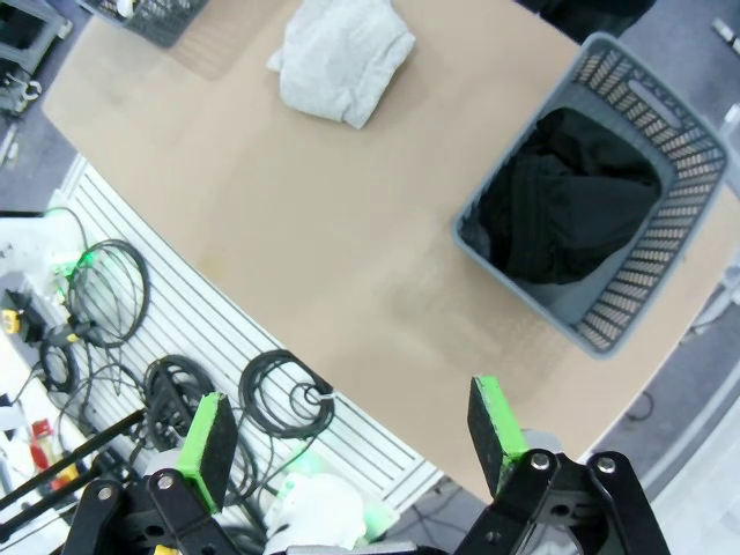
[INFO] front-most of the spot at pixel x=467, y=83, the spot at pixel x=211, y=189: The spot at pixel x=467, y=83.
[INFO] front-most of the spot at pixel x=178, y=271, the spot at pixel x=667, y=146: The spot at pixel x=667, y=146.
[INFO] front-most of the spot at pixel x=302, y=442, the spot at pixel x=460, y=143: The spot at pixel x=460, y=143.
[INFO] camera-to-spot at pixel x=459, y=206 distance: 52.3 cm.
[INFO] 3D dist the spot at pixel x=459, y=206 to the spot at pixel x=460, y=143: 8.2 cm.
